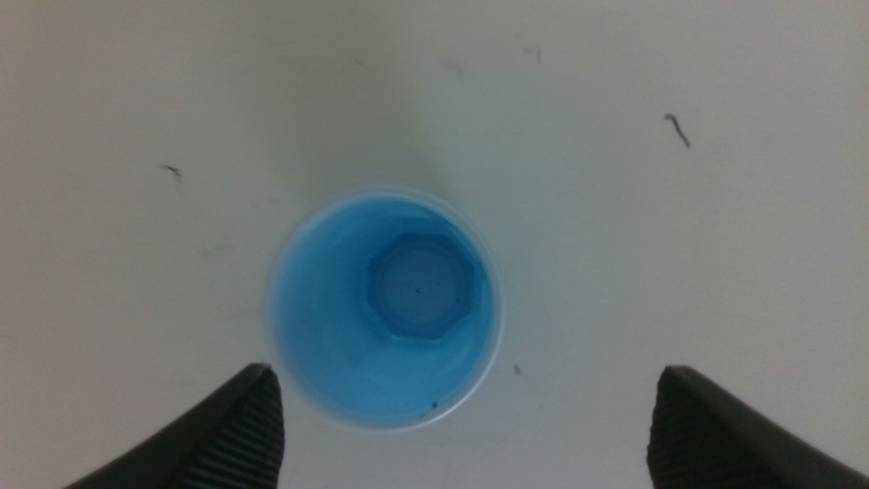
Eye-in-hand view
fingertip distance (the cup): 14.8 cm
